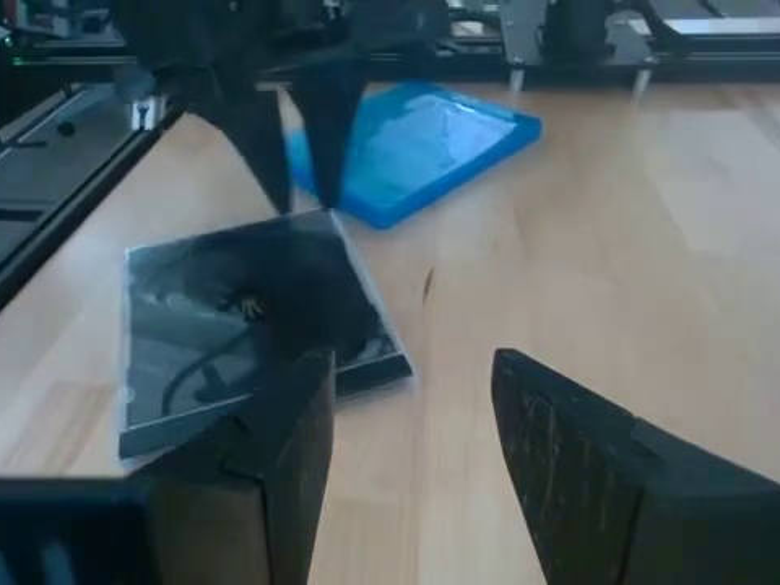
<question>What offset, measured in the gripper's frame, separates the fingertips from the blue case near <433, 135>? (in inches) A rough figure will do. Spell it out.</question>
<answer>one inch to the right, then one inch up, then twelve inches forward</answer>
